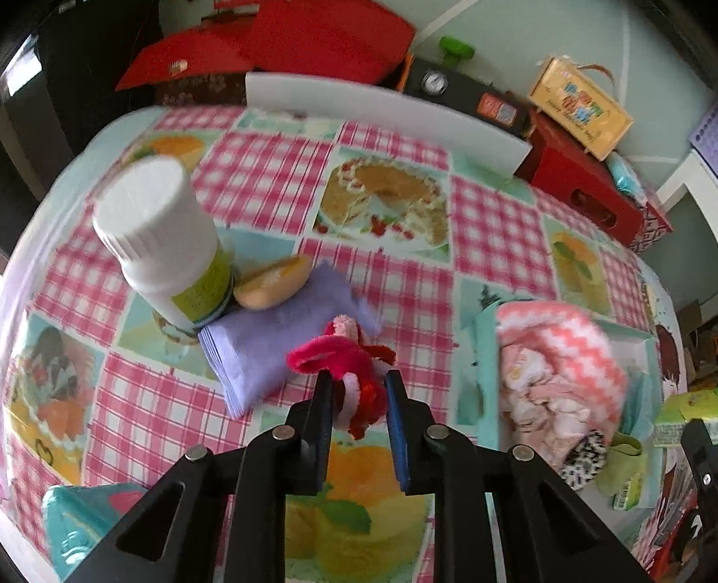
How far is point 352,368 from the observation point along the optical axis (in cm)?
11.1

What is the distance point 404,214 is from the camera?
0.793 ft

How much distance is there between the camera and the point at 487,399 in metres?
0.158

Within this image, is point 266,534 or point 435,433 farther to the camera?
point 435,433

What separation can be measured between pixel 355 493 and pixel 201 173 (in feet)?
0.955

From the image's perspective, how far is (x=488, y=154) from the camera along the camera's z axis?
1.110 feet

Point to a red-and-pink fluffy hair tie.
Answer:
(345, 358)

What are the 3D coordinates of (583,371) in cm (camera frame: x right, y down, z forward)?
(15.1, 5.1, 14.1)

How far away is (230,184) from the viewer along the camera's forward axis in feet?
0.743

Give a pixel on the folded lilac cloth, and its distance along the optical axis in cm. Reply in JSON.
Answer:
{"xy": [274, 344], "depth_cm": 15.8}

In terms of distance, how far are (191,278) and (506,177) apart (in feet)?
1.153

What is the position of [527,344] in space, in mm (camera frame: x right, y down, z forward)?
(114, 35, 166)

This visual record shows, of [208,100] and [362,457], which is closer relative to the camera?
[362,457]

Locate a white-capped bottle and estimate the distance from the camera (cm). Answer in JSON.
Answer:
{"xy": [167, 238], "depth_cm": 10.0}

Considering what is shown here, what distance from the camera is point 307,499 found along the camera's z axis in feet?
0.438

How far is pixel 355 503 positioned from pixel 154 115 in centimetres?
48.9

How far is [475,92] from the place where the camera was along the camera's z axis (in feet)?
0.927

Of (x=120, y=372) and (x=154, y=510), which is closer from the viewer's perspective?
(x=154, y=510)

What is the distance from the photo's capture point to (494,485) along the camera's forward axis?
6.2 centimetres

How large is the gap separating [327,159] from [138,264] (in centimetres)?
20.6

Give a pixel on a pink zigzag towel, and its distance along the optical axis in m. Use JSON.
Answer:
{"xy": [584, 330], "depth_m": 0.142}

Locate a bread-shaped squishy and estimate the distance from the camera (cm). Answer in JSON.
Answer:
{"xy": [274, 284], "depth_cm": 15.7}
